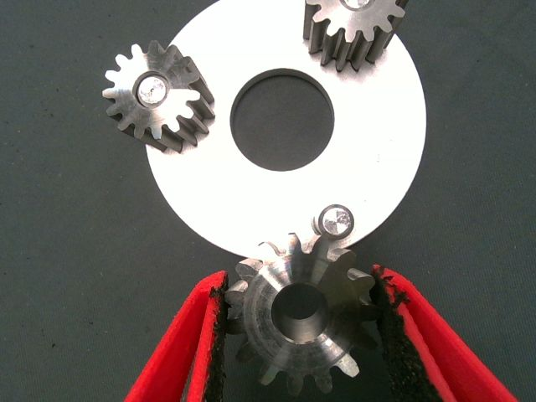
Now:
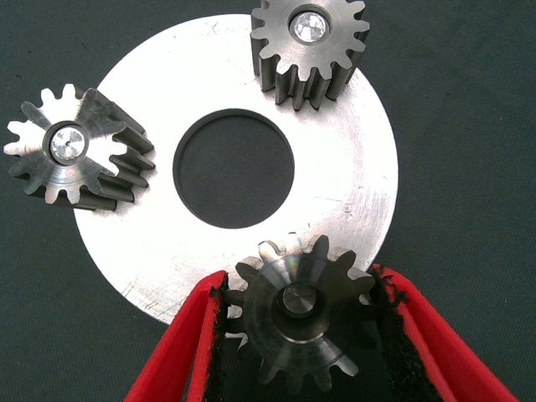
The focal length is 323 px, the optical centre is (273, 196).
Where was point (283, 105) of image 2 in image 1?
[327, 66]
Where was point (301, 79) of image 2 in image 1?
[347, 40]
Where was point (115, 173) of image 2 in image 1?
[190, 116]
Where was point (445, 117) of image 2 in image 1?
[473, 82]
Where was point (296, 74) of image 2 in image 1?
[342, 36]
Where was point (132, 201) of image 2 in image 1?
[195, 144]
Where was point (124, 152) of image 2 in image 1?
[197, 98]
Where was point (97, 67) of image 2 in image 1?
[166, 30]
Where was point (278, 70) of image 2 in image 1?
[328, 33]
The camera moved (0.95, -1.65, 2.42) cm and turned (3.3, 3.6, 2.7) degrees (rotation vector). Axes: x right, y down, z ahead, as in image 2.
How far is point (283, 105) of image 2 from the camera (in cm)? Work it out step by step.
Match in image 1: (327, 66)
Lens distortion: small
Corrected for the turn = (327, 66) rotated by (-3.3, -3.6, -2.7) degrees = (300, 86)
Shift in y = 86 − 105 = -19 px
Pixels from centre = 86 − 196 = -110 px
Depth = (focal length × move down − pixels from centre × move ahead) / shift = (323 × (-1.65) − (-110) × 2.42) / (-19) = (-532.95 − (-266.2)) / (-19) = -266.75 / (-19) = 14.0 cm
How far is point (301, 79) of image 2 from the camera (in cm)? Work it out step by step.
Match in image 1: (347, 40)
Lens distortion: small
Corrected for the turn = (347, 40) rotated by (-3.3, -3.6, -2.7) degrees = (318, 61)
Shift in y = 61 − 79 = -18 px
Pixels from centre = 61 − 196 = -135 px
Depth = (focal length × move down − pixels from centre × move ahead) / shift = (323 × (-1.65) − (-135) × 2.42) / (-18) = (-532.95 − (-326.7)) / (-18) = -206.25 / (-18) = 11.5 cm
